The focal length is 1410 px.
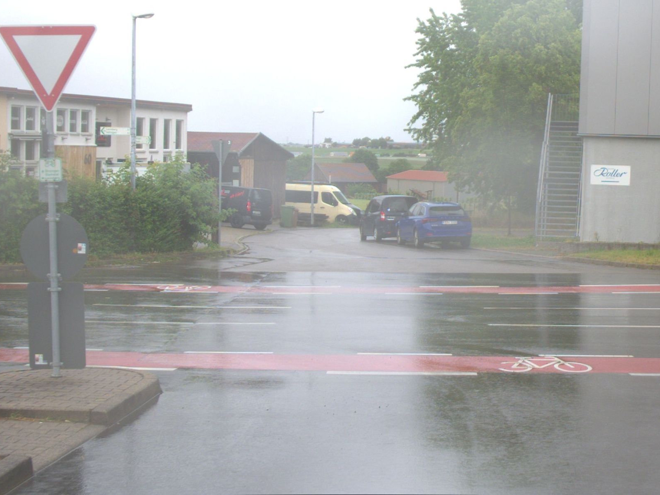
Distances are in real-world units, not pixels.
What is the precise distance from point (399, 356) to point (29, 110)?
134ft

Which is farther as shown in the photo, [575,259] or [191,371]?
[575,259]

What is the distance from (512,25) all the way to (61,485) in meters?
65.6

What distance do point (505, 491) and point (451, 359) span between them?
24.5ft

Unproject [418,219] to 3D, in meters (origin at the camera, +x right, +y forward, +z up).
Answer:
(2.93, 46.89, 0.92)

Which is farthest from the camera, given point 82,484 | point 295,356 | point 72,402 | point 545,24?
point 545,24

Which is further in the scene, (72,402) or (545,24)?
(545,24)

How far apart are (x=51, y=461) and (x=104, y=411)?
57.2 inches

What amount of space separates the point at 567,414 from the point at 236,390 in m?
2.84

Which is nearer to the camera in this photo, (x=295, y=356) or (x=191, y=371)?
(x=191, y=371)

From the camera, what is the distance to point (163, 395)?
475 inches

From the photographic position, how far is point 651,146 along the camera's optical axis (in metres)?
43.2

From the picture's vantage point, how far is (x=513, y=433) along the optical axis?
10159 mm

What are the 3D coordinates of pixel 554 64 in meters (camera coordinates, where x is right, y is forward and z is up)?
(11.16, 70.17, 9.02)

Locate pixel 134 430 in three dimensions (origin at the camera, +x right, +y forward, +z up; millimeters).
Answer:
(-1501, 10898, -1401)

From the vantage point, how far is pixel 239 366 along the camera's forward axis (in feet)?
49.0

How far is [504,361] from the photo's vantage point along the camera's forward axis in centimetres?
1556

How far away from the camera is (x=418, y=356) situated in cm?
1591

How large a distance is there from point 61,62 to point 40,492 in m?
5.05

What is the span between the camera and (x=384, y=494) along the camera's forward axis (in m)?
8.05

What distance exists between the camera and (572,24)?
72082 mm

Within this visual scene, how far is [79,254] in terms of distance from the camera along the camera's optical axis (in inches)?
1308

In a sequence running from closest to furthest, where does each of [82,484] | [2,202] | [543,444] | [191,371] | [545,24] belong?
[82,484] → [543,444] → [191,371] → [2,202] → [545,24]
